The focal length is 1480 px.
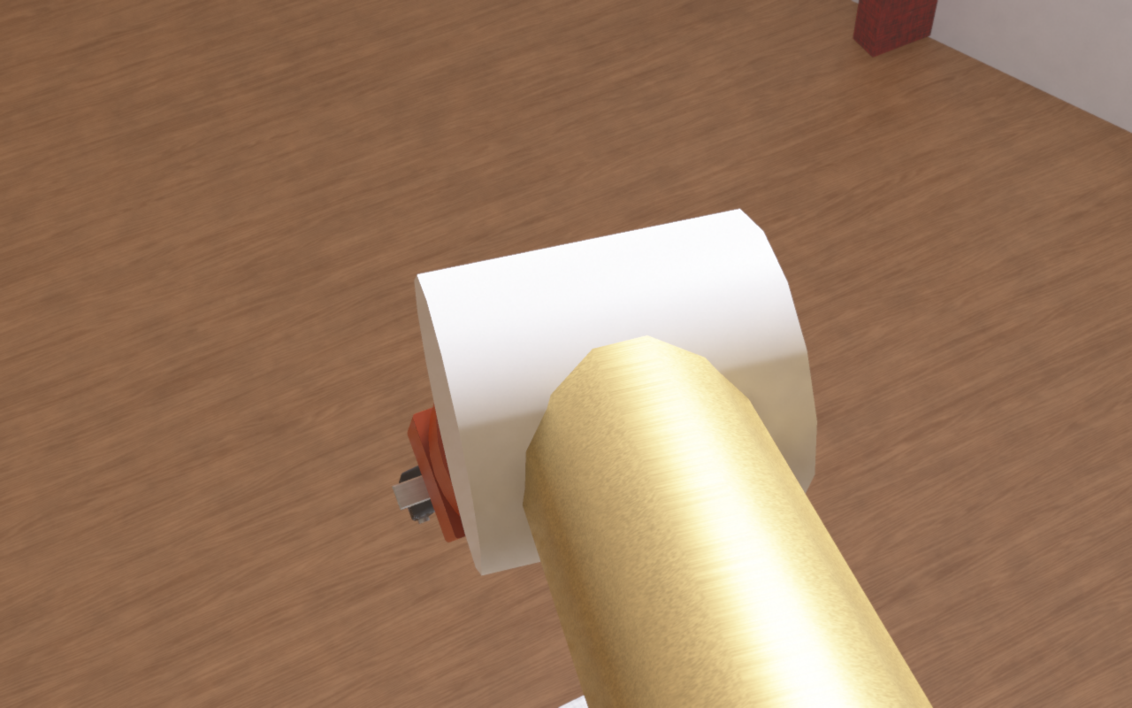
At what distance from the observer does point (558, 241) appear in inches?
87.62

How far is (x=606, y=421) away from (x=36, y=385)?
6.328 ft

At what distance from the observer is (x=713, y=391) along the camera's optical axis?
11.72 inches

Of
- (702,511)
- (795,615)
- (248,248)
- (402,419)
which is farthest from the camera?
(248,248)

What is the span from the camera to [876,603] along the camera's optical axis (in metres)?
1.822

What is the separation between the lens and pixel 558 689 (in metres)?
1.756

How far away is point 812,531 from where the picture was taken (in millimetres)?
265

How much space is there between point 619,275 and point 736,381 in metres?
0.034

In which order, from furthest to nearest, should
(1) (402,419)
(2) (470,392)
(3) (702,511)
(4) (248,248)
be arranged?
(4) (248,248) > (1) (402,419) > (2) (470,392) > (3) (702,511)

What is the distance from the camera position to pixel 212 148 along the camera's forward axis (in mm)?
2372

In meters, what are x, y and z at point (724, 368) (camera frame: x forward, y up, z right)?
(0.310, -0.003, 0.033)

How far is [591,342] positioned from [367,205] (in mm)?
2010

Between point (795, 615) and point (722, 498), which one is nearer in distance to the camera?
point (795, 615)

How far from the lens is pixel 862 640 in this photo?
23.7cm

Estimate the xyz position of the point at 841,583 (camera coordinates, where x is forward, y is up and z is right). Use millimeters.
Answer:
(252, -39, 47)

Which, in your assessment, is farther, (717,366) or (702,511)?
(717,366)

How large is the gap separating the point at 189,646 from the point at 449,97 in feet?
3.409

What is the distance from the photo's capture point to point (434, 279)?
1.066 ft

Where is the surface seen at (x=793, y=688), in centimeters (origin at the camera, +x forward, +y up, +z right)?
(22.3, -5.0, 3.4)

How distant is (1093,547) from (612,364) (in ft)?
5.618

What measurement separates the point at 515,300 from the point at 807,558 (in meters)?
0.093

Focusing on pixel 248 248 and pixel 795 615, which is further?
pixel 248 248

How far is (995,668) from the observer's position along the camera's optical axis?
1762 millimetres
